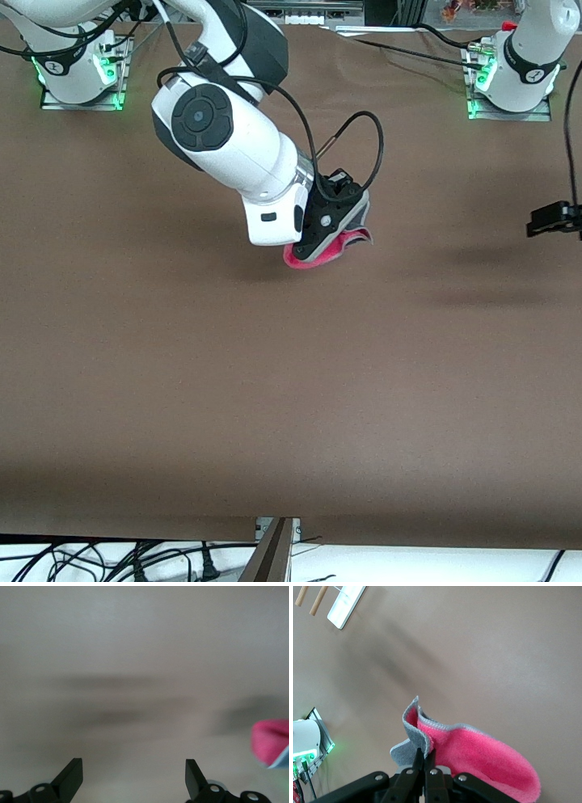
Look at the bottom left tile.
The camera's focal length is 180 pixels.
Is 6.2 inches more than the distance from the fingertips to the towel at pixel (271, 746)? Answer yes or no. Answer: No.
